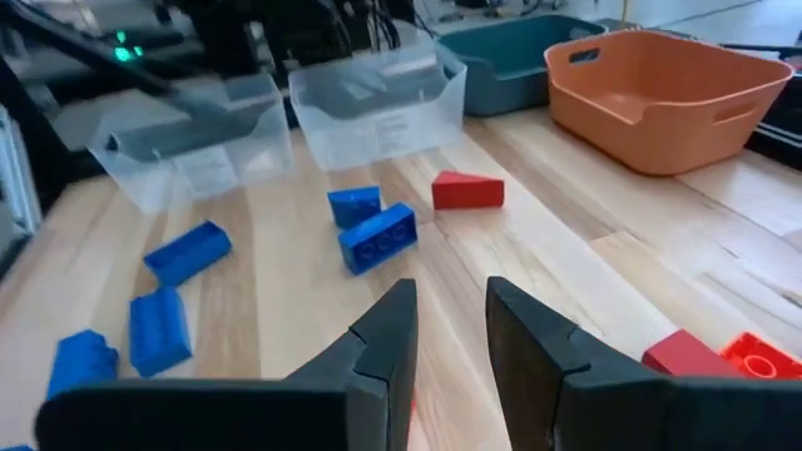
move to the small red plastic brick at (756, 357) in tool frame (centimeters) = right: 17.3, down: 8.4, forward: 8.2
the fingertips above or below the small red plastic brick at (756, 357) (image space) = above
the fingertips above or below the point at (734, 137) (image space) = below
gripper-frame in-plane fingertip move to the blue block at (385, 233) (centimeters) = left: 3.1, down: 6.4
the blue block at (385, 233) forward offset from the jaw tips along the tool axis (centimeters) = 21.4
